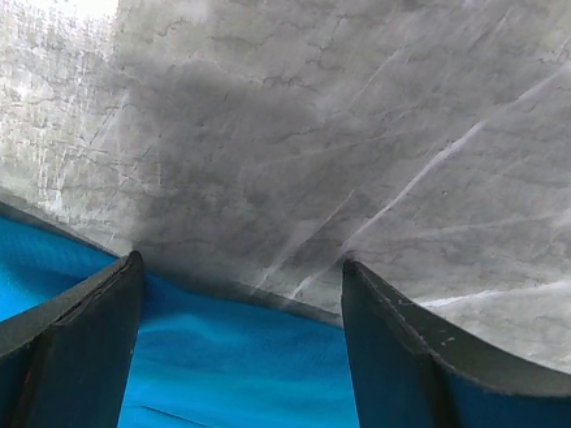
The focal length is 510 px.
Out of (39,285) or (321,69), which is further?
(39,285)

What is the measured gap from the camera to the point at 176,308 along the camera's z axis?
0.506ft

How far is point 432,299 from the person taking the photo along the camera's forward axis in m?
0.16

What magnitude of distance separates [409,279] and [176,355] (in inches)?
3.10

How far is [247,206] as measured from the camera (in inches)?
5.42

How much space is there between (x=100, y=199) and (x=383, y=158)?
0.248ft

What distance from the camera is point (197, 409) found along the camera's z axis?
179 mm

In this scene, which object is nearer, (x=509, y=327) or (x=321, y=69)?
(x=321, y=69)

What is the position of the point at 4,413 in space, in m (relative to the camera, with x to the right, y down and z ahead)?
(-0.040, 0.028, 0.070)

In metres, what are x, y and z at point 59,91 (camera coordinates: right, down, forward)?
(-0.053, -0.029, 0.117)

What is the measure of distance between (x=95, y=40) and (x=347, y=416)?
152 mm

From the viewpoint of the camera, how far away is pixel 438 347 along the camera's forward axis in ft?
0.28

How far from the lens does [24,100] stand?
0.12 meters

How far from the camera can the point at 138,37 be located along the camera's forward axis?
0.11 meters

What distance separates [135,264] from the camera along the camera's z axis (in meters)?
0.14

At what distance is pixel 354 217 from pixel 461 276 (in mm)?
40

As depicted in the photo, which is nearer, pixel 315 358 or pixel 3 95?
pixel 3 95

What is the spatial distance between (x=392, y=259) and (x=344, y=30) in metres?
0.07

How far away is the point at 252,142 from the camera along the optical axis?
126 millimetres

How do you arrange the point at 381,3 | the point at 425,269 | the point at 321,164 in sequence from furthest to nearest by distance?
the point at 425,269, the point at 321,164, the point at 381,3

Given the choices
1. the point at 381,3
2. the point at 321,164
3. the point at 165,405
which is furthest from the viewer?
the point at 165,405

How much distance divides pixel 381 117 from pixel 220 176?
0.141 feet

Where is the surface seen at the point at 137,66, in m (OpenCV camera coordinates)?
(-0.034, -0.033, 0.113)
